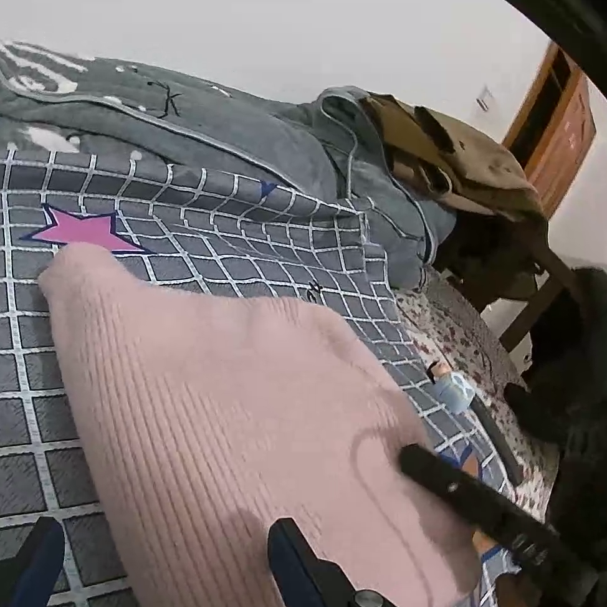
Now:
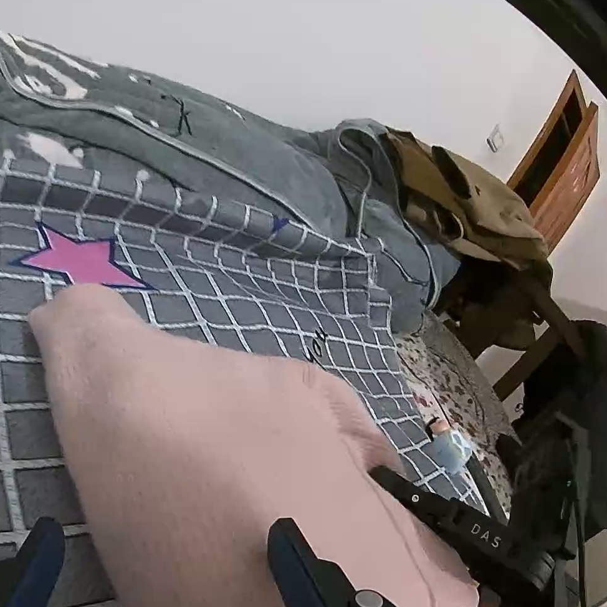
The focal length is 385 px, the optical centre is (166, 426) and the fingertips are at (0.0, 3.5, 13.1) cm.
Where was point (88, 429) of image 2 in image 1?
[92, 369]
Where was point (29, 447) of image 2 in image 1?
[44, 380]
